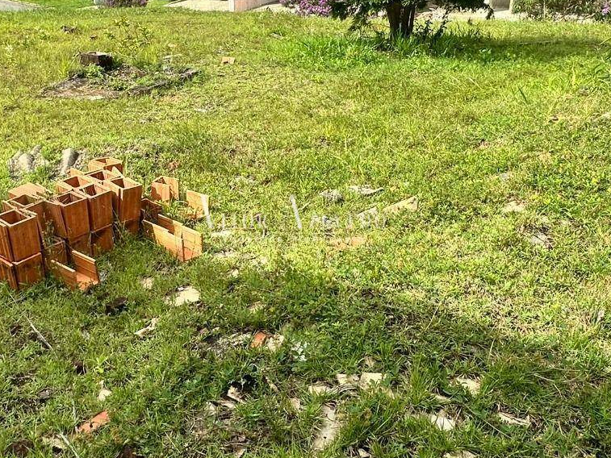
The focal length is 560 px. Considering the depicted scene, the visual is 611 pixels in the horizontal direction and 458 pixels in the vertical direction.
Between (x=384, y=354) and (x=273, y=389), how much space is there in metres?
0.54

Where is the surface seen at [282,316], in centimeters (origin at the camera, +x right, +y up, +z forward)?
(-13, -43, 286)

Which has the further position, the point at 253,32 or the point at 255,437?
the point at 253,32

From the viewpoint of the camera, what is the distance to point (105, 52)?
8.16 metres

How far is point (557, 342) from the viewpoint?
269 centimetres

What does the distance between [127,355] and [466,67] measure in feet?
20.3

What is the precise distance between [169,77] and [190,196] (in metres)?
3.69

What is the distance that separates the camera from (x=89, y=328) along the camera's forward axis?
2.85 meters

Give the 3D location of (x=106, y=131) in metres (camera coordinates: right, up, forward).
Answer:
(-2.02, 0.99, 5.43)

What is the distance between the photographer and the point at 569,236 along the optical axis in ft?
11.3

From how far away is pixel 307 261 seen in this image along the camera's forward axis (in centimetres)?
329

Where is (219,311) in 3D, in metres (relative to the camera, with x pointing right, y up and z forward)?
(-0.45, -0.42, 2.89)

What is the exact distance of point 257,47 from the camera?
911 cm

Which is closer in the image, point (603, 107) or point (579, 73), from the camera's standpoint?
point (603, 107)

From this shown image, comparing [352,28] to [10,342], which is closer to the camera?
[10,342]

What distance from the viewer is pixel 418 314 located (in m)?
2.86

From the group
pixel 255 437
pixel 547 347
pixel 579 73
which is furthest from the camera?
pixel 579 73

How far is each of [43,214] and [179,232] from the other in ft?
2.72

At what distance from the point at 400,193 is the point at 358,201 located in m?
0.31

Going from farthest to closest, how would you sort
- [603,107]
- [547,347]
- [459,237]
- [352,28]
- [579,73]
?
[352,28], [579,73], [603,107], [459,237], [547,347]

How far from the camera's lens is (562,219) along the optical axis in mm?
3591

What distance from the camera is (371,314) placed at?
2.85 m

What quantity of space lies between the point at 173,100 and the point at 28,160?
2.17 meters
